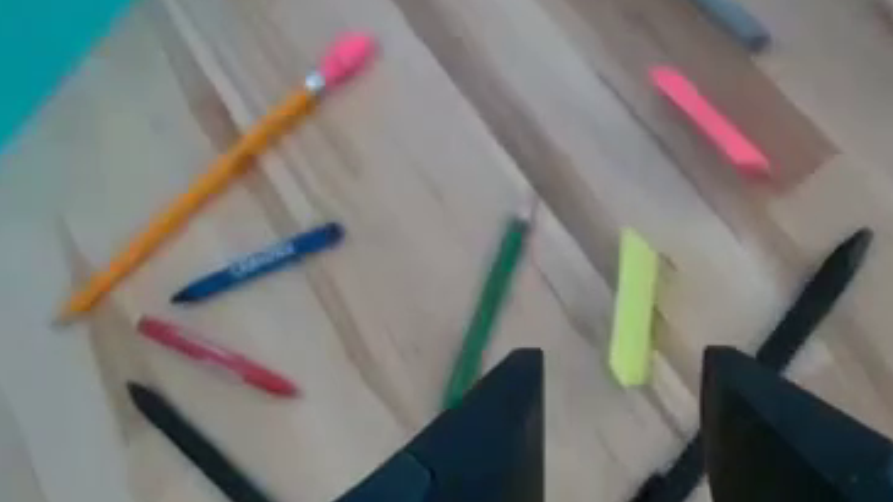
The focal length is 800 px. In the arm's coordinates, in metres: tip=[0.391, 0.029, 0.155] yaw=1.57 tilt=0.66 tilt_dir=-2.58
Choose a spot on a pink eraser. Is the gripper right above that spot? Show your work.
Pink eraser: at (674, 84)
Going straight down, the gripper lands at: (780, 390)
Offset right in the image ≈ -0.026 m
Offset up in the image ≈ 0.098 m
Image right, in the arm's axes = (cos(yaw), sin(yaw)) = (cos(1.57), sin(1.57)) = (0.001, 1.000)
Image up, in the arm's axes = (-sin(yaw), cos(yaw)) = (-1.000, 0.001)
Move = offset right × image right + offset up × image up = -0.026 × (0.001, 1.000) + 0.098 × (-1.000, 0.001) = (-0.098, -0.026) m
Goal = tip + move = (0.391, 0.029) + (-0.098, -0.026) = (0.293, 0.003) m
Distance to move = √((-0.098)² + (-0.026)²) = 0.101 m
Lined up (within 0.02 m)? 0.101 ≥ 0.02, so no
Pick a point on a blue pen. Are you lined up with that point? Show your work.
Blue pen: at (272, 258)
Going straight down, the gripper lands at: (780, 390)
Offset right in the image ≈ -0.197 m
Offset up in the image ≈ 0.053 m
Image right, in the arm's axes = (cos(yaw), sin(yaw)) = (cos(1.57), sin(1.57)) = (0.001, 1.000)
Image up, in the arm's axes = (-sin(yaw), cos(yaw)) = (-1.000, 0.001)
Move = offset right × image right + offset up × image up = -0.197 × (0.001, 1.000) + 0.053 × (-1.000, 0.001) = (-0.053, -0.197) m
Goal = tip + move = (0.391, 0.029) + (-0.053, -0.197) = (0.338, -0.168) m
Distance to move = √((-0.053)² + (-0.197)²) = 0.204 m
Lined up (within 0.02 m)? 0.204 ≥ 0.02, so no
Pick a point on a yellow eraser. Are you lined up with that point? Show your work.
Yellow eraser: at (634, 255)
Going straight down, the gripper lands at: (780, 390)
Offset right in the image ≈ -0.042 m
Offset up in the image ≈ 0.044 m
Image right, in the arm's axes = (cos(yaw), sin(yaw)) = (cos(1.57), sin(1.57)) = (0.001, 1.000)
Image up, in the arm's axes = (-sin(yaw), cos(yaw)) = (-1.000, 0.001)
Move = offset right × image right + offset up × image up = -0.042 × (0.001, 1.000) + 0.044 × (-1.000, 0.001) = (-0.044, -0.042) m
Goal = tip + move = (0.391, 0.029) + (-0.044, -0.042) = (0.347, -0.013) m
Distance to move = √((-0.044)² + (-0.042)²) = 0.061 m
Lined up (within 0.02 m)? 0.061 ≥ 0.02, so no
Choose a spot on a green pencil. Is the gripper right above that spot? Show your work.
Green pencil: at (500, 277)
Going straight down, the gripper lands at: (780, 390)
Offset right in the image ≈ -0.096 m
Offset up in the image ≈ 0.041 m
Image right, in the arm's axes = (cos(yaw), sin(yaw)) = (cos(1.57), sin(1.57)) = (0.001, 1.000)
Image up, in the arm's axes = (-sin(yaw), cos(yaw)) = (-1.000, 0.001)
Move = offset right × image right + offset up × image up = -0.096 × (0.001, 1.000) + 0.041 × (-1.000, 0.001) = (-0.041, -0.096) m
Goal = tip + move = (0.391, 0.029) + (-0.041, -0.096) = (0.350, -0.067) m
Distance to move = √((-0.041)² + (-0.096)²) = 0.104 m
Lined up (within 0.02 m)? 0.104 ≥ 0.02, so no
